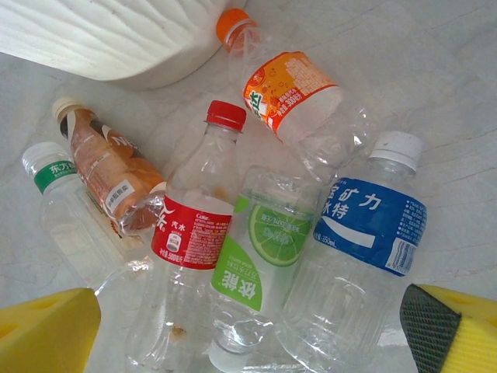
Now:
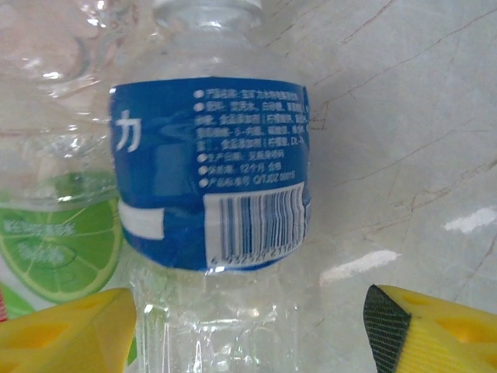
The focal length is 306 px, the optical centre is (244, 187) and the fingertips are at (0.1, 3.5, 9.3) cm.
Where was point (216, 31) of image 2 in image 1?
[391, 172]
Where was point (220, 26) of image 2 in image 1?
[393, 171]
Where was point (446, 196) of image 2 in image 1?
[475, 275]
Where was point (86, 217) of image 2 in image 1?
[305, 226]
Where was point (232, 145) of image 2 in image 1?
[411, 223]
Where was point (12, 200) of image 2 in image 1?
[272, 205]
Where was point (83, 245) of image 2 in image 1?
[298, 239]
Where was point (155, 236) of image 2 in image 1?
[367, 246]
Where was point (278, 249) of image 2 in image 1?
[406, 271]
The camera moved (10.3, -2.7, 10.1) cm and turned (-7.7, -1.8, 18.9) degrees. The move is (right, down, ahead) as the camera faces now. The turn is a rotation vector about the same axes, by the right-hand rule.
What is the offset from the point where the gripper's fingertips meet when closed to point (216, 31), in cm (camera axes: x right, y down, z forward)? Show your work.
Match in image 1: (391, 172)
Lens distortion: small
Without the rotation = (391, 172) rotated by (7.7, 1.8, -18.9) degrees = (387, 80)
Disparity in x = 387 − 216 = 171 px
Pixels from centre = 387 − 244 = 143 px
Depth = (focal length × move right − pixels from centre × move ahead) ÷ disparity = (306 × 10.3 − 143 × 10.1) ÷ 171 = (3151.8 − 1444.3) ÷ 171 = 1707.5 ÷ 171 = 10.0 cm
Right of the camera = (x − centre x) × depth ÷ focal length = (216 − 244) × 10.0 ÷ 306 = -0.9 cm
Down from the camera = (y − centre y) × depth ÷ focal length = (31 − 187) × 10.0 ÷ 306 = -5.1 cm
Offset = (right, down, depth) − fingertips = (-0.9, -5.1, 10.0) − (0.1, 3.5, 9.3) = (-1.0, -8.6, 0.7) cm
Between the fingers? no
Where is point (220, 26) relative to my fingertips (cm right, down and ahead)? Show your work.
Match in image 1: (393, 171)
Lens distortion: small
Without the rotation = (393, 171) rotated by (7.7, 1.8, -18.9) degrees = (388, 78)
Disparity in x = 388 − 220 = 168 px
Pixels from centre = 388 − 244 = 144 px
Depth = (focal length × move right − pixels from centre × move ahead) ÷ disparity = (306 × 10.3 − 144 × 10.1) ÷ 168 = (3151.8 − 1454.4) ÷ 168 = 1697.4 ÷ 168 = 10.1 cm
Right of the camera = (x − centre x) × depth ÷ focal length = (220 − 244) × 10.1 ÷ 306 = -0.8 cm
Down from the camera = (y − centre y) × depth ÷ focal length = (26 − 187) × 10.1 ÷ 306 = -5.3 cm
Offset = (right, down, depth) − fingertips = (-0.8, -5.3, 10.1) − (0.1, 3.5, 9.3) = (-0.9, -8.8, 0.8) cm
Between the fingers? no
